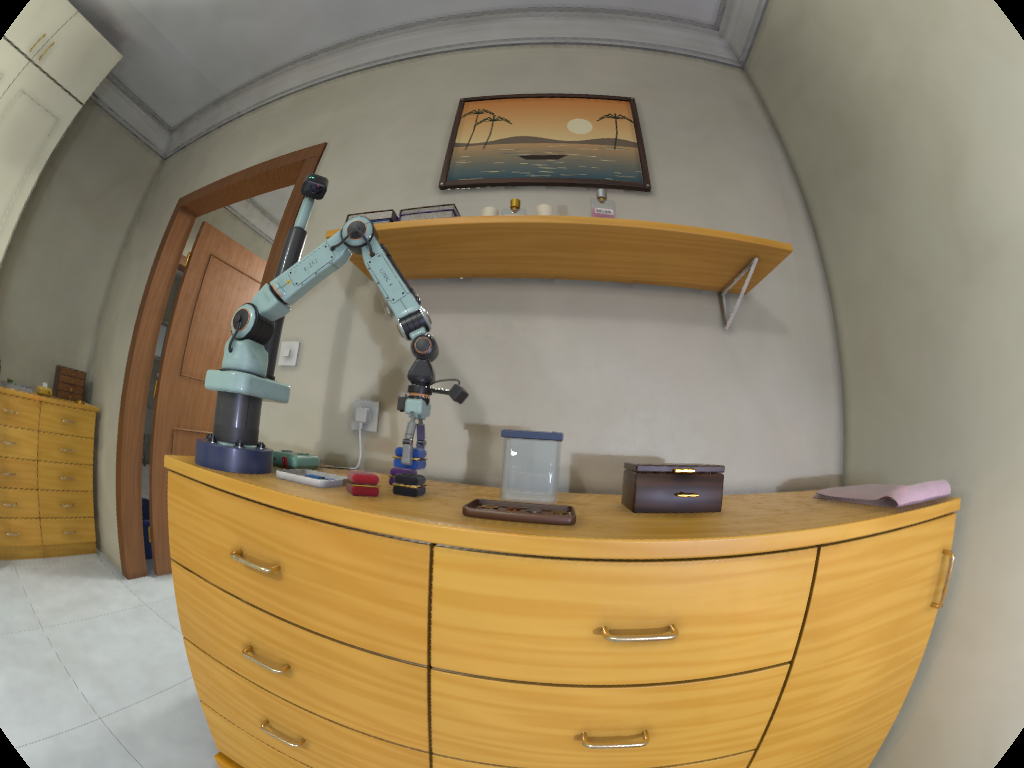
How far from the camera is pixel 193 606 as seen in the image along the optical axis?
17.74 inches

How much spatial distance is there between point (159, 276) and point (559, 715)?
2.39 meters

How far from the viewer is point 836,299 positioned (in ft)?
2.71

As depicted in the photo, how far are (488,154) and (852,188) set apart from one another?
3.841 ft

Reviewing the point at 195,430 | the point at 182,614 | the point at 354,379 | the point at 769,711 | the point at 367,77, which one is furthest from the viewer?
the point at 195,430

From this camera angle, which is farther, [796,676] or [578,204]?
[578,204]

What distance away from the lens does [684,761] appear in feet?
1.04

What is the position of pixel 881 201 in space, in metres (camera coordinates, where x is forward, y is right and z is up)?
(0.549, 0.989, 0.488)

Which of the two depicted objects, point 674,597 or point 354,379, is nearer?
point 674,597

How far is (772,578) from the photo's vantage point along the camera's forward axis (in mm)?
366

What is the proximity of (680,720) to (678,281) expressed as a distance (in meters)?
0.96

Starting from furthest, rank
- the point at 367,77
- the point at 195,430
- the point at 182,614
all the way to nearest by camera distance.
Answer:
the point at 195,430
the point at 367,77
the point at 182,614

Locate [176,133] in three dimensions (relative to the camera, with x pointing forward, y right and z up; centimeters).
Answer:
(144.6, -243.4, 181.7)

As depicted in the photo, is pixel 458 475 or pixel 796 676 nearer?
pixel 796 676

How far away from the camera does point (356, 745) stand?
376mm

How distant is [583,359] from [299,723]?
3.382 feet

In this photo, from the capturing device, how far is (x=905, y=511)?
33.6cm

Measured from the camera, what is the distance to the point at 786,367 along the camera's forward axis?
0.85 meters

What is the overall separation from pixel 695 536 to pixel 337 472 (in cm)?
77.1

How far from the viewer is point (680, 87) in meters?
1.07

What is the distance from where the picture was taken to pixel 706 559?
0.39 metres

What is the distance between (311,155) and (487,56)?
2.919ft

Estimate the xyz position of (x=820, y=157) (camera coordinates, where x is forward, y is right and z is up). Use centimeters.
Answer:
(76.8, 103.0, 75.6)
